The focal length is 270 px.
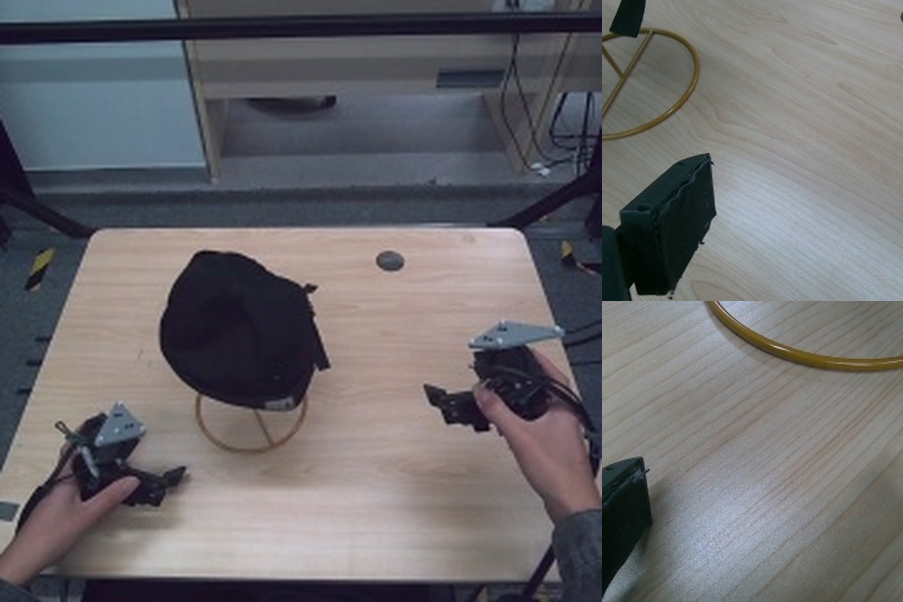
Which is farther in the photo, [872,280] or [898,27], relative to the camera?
[898,27]

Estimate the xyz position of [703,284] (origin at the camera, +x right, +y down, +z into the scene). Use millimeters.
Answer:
(-34, 95, 202)

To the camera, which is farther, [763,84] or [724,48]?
[724,48]

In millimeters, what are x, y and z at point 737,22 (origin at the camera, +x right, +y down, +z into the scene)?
(-18, -161, 347)

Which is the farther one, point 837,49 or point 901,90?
point 837,49

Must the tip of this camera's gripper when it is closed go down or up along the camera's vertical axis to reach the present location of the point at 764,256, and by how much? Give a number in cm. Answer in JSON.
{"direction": "down", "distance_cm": 7.3}

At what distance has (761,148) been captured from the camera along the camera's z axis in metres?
0.251

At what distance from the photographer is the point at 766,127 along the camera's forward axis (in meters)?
0.262

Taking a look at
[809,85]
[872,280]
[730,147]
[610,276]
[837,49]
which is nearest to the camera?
[610,276]

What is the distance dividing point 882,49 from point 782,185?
0.201 meters

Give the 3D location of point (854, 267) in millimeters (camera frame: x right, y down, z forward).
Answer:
(75, 86, 190)

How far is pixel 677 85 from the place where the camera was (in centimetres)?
30.3

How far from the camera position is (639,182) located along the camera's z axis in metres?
0.251

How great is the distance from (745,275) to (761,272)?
0.039ft

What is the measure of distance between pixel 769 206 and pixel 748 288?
0.201 ft

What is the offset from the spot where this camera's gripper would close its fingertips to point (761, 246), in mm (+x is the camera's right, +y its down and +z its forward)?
(-20, 66, 99)

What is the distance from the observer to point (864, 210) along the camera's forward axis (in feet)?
0.687

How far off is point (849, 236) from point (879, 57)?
205mm

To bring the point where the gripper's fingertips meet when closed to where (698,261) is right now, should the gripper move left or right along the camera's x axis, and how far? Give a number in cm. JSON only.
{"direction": "left", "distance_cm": 6.6}

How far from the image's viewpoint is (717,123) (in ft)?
0.889

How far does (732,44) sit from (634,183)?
18.7cm

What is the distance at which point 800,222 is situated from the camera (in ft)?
0.698

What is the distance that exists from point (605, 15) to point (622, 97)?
15.0cm

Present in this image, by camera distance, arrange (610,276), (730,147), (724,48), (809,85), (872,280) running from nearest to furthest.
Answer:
(610,276) < (872,280) < (730,147) < (809,85) < (724,48)

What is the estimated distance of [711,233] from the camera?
0.719ft

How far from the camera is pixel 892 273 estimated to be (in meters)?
0.183

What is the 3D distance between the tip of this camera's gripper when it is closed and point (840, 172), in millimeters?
130
